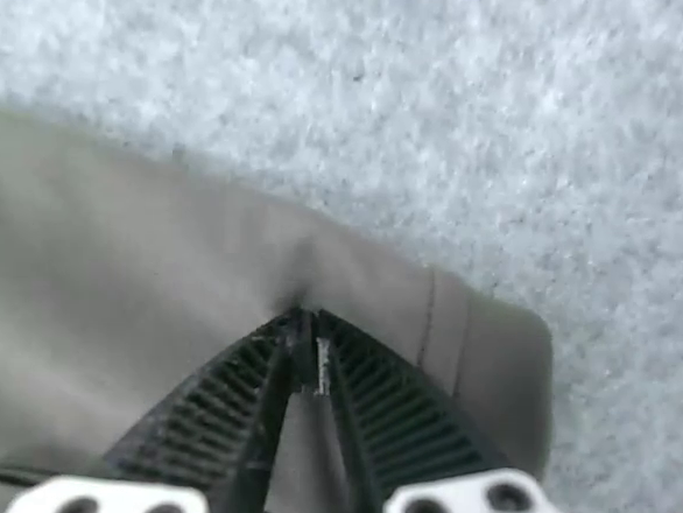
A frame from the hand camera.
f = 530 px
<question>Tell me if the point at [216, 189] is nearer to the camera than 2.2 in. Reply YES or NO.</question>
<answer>NO</answer>
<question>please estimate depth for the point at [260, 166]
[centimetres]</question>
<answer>11.3 cm</answer>
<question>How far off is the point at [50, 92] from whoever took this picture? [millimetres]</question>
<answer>108 mm</answer>
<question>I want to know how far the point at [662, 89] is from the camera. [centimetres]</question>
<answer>10.9 cm</answer>
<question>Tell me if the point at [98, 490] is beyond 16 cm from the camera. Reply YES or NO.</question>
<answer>NO</answer>
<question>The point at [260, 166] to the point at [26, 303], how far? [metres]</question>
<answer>0.059 m</answer>
